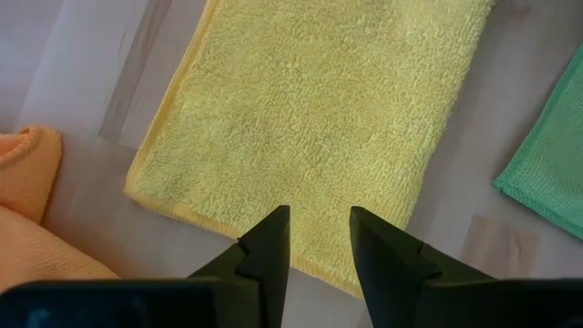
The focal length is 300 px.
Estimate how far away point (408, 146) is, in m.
0.168
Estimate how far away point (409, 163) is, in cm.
16.7
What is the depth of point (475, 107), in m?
0.172
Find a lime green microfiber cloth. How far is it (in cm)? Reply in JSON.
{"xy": [539, 180], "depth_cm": 17.0}
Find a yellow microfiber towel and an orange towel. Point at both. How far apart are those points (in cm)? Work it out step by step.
Yellow microfiber towel: pixel (301, 119), depth ≈ 16.8 cm
Orange towel: pixel (37, 256), depth ≈ 14.3 cm
Difference in the image plane ≈ 14.8 cm
Depth difference = 16.8 − 14.3 = 2.5 cm
Distance = √(difference in the image plane² + depth difference²) = √(14.8² + 2.5²) = 15.0 cm
